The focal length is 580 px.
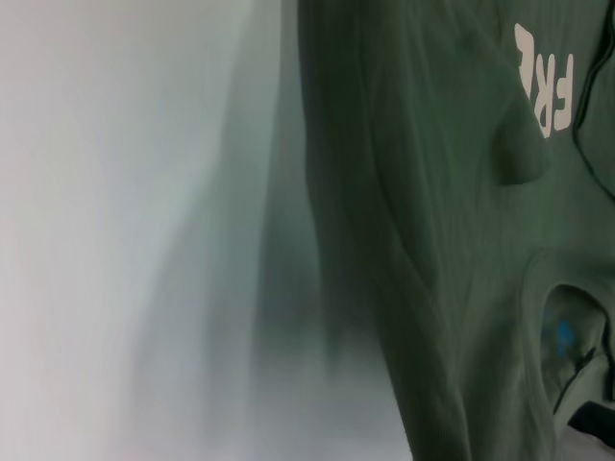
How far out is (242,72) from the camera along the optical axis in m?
0.191

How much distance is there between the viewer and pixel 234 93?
190mm

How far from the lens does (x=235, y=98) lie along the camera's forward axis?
191 mm
